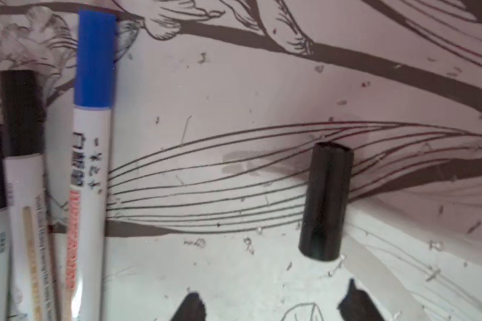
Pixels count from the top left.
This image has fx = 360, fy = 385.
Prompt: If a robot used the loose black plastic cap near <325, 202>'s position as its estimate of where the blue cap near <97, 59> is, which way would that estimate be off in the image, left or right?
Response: Right.

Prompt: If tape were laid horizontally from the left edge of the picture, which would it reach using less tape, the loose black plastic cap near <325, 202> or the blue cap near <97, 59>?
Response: The blue cap.

